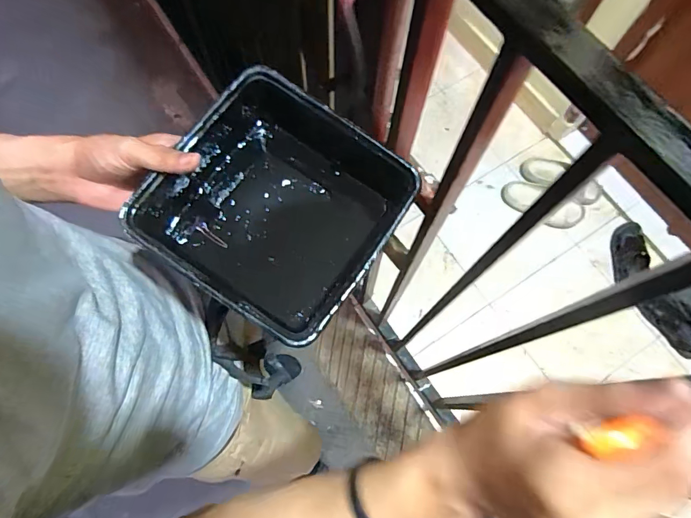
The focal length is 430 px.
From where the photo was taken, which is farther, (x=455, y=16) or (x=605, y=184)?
(x=455, y=16)

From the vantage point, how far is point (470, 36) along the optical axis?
1.844 m

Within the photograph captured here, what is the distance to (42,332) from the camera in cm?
27.4

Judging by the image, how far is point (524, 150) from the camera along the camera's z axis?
5.478ft

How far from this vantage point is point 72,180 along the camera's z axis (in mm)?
393

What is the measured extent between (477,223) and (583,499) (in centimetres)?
160.5

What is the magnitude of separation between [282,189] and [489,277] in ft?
4.234

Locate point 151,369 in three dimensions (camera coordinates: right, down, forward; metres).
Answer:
(-0.178, 0.101, 0.398)

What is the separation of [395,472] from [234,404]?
12.63 inches

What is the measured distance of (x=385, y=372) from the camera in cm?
144.1

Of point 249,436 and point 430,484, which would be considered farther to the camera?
point 249,436

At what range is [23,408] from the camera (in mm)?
241

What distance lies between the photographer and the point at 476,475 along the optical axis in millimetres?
236

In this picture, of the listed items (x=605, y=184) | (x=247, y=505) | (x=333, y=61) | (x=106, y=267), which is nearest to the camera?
(x=247, y=505)

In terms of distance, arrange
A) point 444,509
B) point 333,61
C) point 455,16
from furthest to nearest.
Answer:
1. point 455,16
2. point 333,61
3. point 444,509

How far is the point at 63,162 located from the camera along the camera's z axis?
0.386 meters

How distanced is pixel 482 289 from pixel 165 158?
134.9 cm

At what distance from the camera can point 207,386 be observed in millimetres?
478

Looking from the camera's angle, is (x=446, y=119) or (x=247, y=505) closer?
(x=247, y=505)

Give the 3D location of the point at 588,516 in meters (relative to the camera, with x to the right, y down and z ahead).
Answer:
(0.103, 0.109, 0.183)

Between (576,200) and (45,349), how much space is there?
5.755ft

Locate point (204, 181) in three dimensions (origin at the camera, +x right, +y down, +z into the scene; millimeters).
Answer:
(-141, -77, 435)
